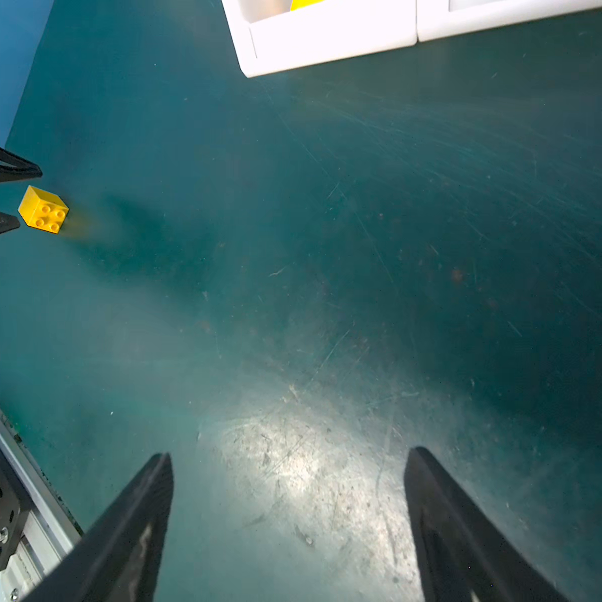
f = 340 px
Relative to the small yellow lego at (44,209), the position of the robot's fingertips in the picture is lower.
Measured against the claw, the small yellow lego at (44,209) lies left.
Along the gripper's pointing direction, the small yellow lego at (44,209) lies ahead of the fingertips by 306 mm.
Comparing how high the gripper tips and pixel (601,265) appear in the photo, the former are lower.
